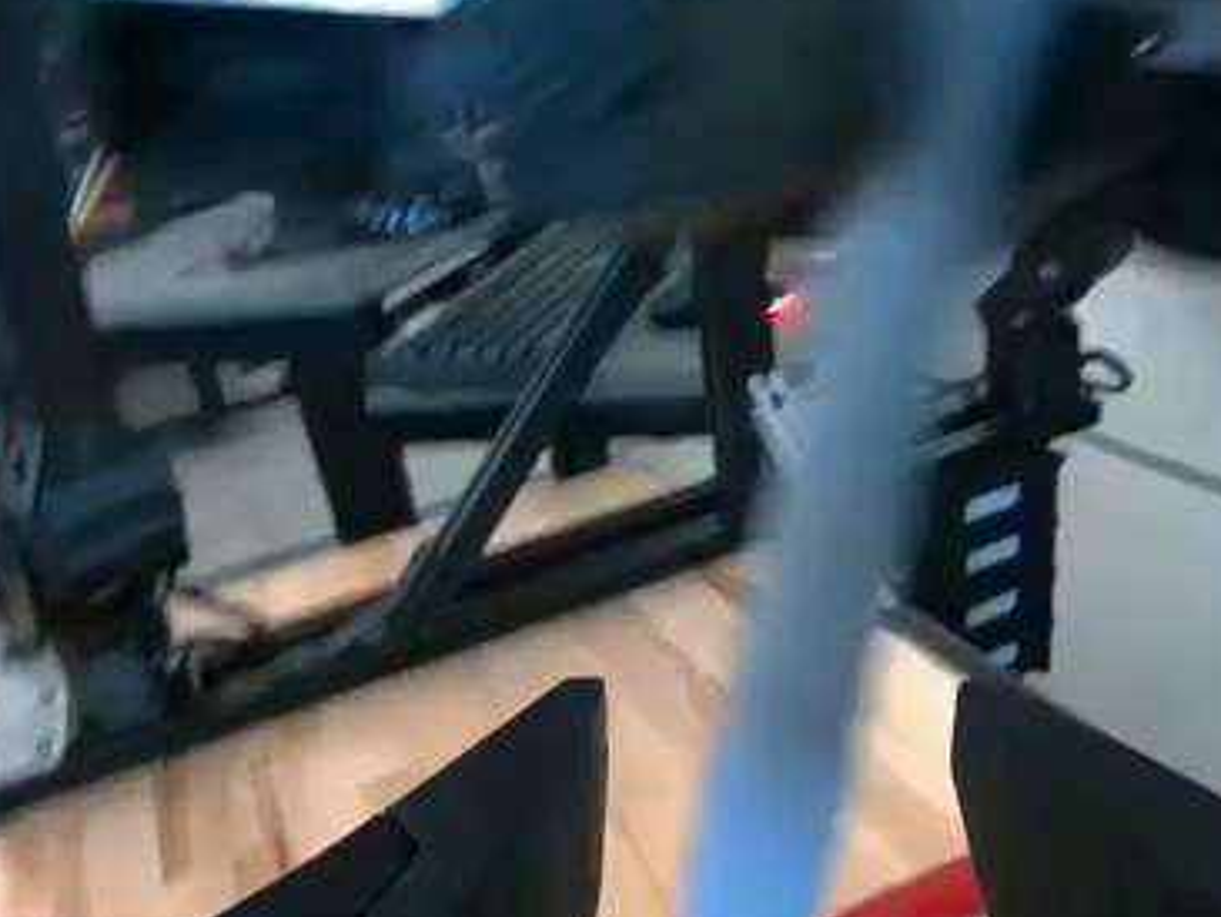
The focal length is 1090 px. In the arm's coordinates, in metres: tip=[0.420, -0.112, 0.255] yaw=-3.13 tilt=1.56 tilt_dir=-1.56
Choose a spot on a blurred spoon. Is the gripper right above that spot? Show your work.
Blurred spoon: pixel (827, 560)
Spot straight below the gripper: (785, 724)
Gap right in the image ≈ 0.006 m
Gap up in the image ≈ -0.001 m
Image right, in the arm's axes = (cos(yaw), sin(yaw)) = (cos(-3.13), sin(-3.13)) = (-1.000, -0.012)
Image up, in the arm's axes = (-sin(yaw), cos(yaw)) = (0.012, -1.000)
Move = gap right * image right + gap up * image up = 0.006 * (-1.000, -0.012) + (-0.001) * (0.012, -1.000) = (-0.006, 0.001) m
New position = tip + move = (0.420, -0.112) + (-0.006, 0.001) = (0.414, -0.111) m
Length of the move = sqrt((-0.006)^2 + 0.001^2) = 0.006 m
Lined up (within 0.02 m)? 0.006 < 0.02, so yes
